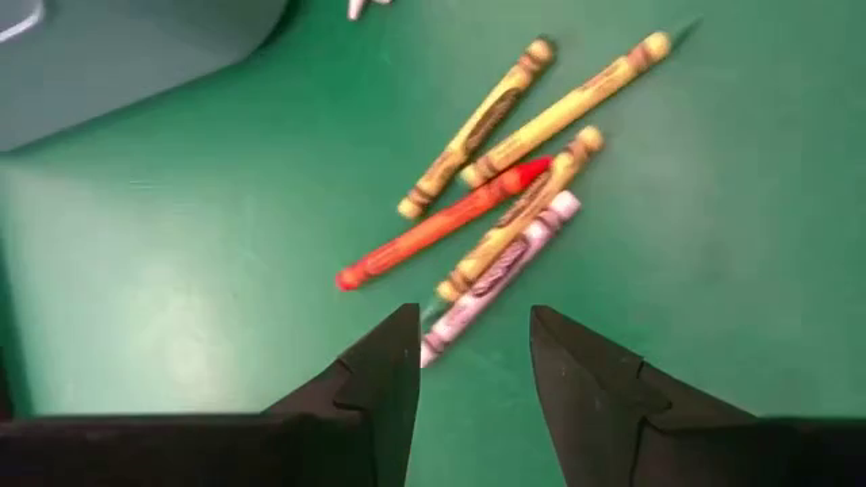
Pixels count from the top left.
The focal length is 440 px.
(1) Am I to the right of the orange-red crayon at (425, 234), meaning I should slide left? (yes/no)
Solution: yes
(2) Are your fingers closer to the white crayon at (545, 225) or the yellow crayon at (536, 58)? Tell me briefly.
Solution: It's the white crayon that's closer.
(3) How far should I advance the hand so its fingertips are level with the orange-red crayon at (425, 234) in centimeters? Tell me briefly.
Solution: 5.7 centimetres or so.
